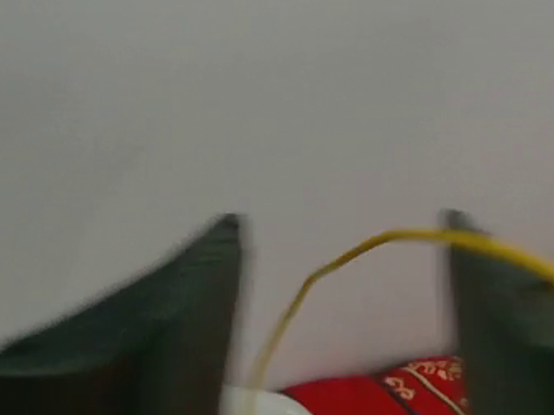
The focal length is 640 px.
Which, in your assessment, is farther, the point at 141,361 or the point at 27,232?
the point at 27,232

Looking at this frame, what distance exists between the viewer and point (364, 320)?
44.6 centimetres

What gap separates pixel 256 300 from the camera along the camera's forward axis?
0.37m

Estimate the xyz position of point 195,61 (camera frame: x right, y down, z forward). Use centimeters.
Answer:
(-2.9, -5.3, 23.2)

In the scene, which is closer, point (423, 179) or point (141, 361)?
point (141, 361)

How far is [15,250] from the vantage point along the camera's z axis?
0.27m

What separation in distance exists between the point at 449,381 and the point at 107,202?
13.37 inches

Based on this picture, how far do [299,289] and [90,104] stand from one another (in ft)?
0.62

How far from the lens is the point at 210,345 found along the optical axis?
10.8 cm

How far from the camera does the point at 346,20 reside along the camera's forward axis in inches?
9.53

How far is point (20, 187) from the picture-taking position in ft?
0.81

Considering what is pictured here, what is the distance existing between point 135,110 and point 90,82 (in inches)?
0.82

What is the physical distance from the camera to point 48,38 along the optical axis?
0.20 meters

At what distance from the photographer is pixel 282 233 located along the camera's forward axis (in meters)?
0.33

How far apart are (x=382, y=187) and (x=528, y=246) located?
0.19m

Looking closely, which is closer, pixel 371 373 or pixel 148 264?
pixel 148 264

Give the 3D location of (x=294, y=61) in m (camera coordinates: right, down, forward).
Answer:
(0.007, -0.057, 0.248)
